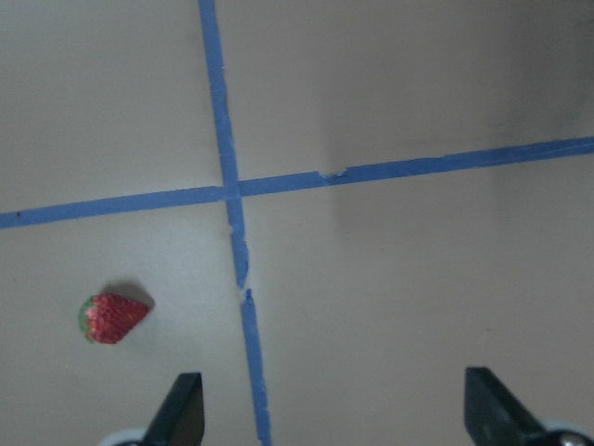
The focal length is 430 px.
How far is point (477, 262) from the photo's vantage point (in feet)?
0.872

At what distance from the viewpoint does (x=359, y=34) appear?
0.806ft

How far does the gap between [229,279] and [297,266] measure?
4.4cm

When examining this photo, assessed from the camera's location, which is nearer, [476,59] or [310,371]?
[476,59]

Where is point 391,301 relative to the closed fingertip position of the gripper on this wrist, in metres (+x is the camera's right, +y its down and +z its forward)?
(0.046, -0.009, 0.112)

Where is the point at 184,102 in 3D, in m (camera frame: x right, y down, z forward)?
(-0.068, -0.072, 0.256)

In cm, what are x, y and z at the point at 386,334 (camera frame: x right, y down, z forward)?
(5.7, 7.0, 27.6)

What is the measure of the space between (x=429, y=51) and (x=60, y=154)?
0.749 feet

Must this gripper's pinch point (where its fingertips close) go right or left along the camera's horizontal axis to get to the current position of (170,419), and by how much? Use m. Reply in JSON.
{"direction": "left", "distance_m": 0.046}

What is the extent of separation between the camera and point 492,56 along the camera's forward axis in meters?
0.245

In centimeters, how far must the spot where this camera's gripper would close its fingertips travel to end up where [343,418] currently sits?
14.7

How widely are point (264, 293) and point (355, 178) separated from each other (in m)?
0.092

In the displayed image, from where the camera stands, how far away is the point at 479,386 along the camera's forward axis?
134mm

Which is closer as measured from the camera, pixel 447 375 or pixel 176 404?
pixel 176 404

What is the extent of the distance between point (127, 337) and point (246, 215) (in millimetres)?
115

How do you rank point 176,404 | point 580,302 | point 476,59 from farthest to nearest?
point 580,302 > point 476,59 > point 176,404

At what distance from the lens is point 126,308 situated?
0.265m

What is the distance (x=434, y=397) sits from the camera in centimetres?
28.2

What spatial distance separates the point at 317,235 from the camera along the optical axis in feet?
0.875

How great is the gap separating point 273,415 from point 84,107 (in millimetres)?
230

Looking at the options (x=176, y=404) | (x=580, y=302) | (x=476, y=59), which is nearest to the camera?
(x=176, y=404)

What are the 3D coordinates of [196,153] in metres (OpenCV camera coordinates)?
(-0.062, -0.043, 0.261)

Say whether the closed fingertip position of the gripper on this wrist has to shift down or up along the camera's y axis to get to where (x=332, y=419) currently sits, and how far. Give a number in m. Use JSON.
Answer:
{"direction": "down", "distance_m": 0.072}

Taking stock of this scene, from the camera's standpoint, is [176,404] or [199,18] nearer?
[176,404]

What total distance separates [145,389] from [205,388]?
41 mm

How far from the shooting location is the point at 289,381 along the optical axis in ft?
0.932

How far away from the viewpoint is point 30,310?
28.3 cm
